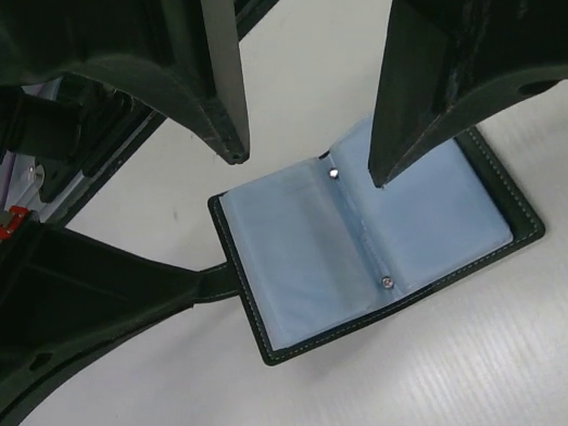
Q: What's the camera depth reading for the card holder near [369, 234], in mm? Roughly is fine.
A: 235 mm
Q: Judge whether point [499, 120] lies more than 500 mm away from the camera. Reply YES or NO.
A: NO
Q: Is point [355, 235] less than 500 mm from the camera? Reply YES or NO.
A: YES
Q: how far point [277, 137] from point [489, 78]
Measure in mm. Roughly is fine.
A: 228 mm
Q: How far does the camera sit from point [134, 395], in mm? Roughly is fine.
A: 379 mm
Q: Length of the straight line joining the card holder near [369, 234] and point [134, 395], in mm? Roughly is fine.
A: 275 mm
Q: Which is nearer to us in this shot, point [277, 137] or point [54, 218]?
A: point [277, 137]
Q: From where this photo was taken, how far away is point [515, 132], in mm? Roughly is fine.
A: 197 mm
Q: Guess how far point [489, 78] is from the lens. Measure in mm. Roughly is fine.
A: 69 mm
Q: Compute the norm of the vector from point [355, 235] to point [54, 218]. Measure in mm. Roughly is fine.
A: 410 mm
